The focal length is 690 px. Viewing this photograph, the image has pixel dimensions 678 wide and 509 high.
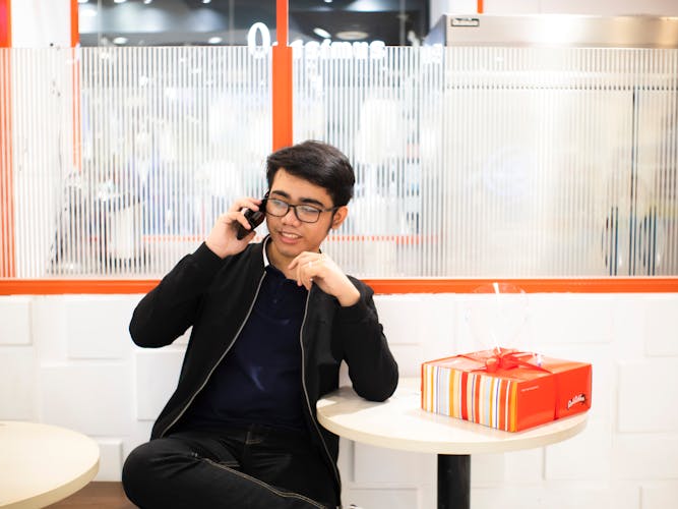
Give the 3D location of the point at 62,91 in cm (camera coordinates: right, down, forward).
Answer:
(-84, -49, 211)

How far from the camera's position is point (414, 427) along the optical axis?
1.48 m

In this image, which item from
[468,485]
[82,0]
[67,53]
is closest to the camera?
[468,485]

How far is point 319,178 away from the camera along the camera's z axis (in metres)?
1.77

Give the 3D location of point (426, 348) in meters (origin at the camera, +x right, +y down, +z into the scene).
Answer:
(0.26, 0.28, 2.09)

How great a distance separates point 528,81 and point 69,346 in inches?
63.2

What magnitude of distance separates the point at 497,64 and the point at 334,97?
0.51m

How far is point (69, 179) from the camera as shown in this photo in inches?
83.1

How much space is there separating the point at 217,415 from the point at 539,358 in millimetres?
805

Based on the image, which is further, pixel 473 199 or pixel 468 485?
pixel 473 199

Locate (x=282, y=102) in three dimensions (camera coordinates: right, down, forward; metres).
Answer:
(-0.17, -0.46, 2.12)

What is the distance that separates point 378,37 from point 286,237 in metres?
3.13

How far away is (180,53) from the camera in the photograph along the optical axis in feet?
6.93

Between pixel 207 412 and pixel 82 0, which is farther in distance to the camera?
pixel 82 0

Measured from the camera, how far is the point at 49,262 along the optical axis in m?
2.13

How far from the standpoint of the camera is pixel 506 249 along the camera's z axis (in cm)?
215

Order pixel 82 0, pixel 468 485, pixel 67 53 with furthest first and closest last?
pixel 82 0 > pixel 67 53 > pixel 468 485

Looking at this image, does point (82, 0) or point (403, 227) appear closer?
point (403, 227)

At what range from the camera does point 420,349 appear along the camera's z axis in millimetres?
2089

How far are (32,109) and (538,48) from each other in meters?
1.56

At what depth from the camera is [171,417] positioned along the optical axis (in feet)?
5.65

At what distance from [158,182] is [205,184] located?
0.14 metres

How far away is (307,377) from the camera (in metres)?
1.70
